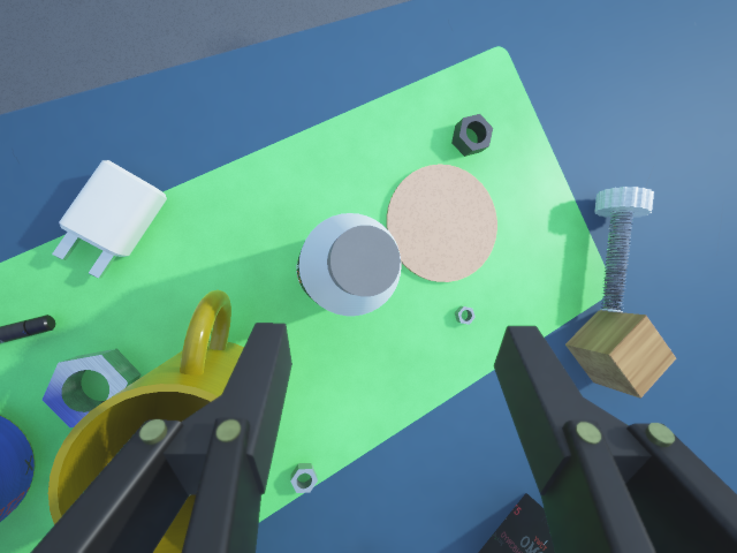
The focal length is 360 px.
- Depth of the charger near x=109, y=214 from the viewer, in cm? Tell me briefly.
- The z-distance from the camera to the charger near x=109, y=214 is 21.5 cm.
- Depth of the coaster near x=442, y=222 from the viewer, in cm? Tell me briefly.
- The z-distance from the camera to the coaster near x=442, y=222 is 27.9 cm.
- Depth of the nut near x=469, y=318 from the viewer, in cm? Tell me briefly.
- The z-distance from the camera to the nut near x=469, y=318 is 28.3 cm.
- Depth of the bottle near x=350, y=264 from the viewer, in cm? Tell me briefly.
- The z-distance from the camera to the bottle near x=350, y=264 is 15.1 cm.
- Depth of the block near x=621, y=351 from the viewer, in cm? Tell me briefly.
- The z-distance from the camera to the block near x=621, y=351 is 26.6 cm.
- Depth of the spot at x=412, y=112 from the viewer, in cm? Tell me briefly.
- The z-distance from the camera to the spot at x=412, y=112 is 27.9 cm.
